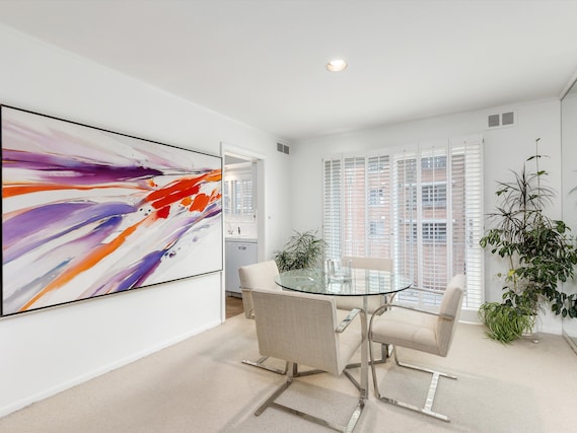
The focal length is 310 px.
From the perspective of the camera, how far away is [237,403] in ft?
7.35

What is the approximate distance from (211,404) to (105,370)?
108cm

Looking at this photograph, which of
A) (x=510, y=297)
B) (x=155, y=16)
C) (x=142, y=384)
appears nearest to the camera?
(x=155, y=16)

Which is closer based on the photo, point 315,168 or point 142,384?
point 142,384

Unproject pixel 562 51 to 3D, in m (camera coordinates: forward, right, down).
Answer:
(2.44, 2.16, -1.30)

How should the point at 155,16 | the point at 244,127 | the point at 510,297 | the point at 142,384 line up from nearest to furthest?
the point at 155,16 → the point at 142,384 → the point at 510,297 → the point at 244,127

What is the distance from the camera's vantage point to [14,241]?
211cm

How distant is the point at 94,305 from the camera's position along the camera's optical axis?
8.53 feet

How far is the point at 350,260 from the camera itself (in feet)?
11.0

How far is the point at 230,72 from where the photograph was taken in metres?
2.75

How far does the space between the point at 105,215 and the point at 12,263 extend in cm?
69

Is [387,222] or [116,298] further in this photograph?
[387,222]

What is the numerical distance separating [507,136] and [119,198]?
4.21m

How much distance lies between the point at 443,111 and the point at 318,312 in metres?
3.20

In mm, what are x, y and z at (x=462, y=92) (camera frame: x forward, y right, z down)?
(3247, 1823, -1292)

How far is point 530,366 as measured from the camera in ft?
8.91

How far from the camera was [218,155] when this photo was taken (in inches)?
149

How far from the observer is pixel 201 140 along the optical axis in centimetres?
359

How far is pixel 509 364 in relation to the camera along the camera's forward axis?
2765mm

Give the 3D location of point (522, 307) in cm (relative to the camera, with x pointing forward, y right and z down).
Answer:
(318, 240, 94)

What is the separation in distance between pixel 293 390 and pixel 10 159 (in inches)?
101

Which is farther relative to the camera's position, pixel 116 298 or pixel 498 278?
pixel 498 278

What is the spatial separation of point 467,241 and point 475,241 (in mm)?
79
